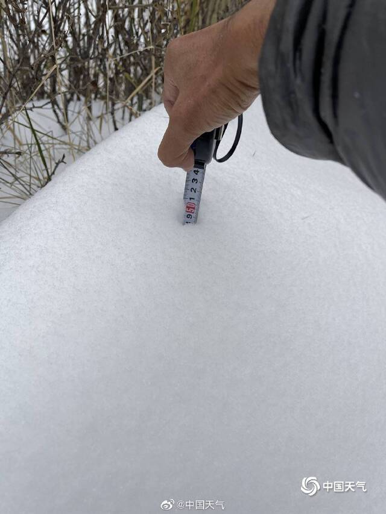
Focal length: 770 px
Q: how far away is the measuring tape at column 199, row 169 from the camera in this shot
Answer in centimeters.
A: ~84.1 cm.
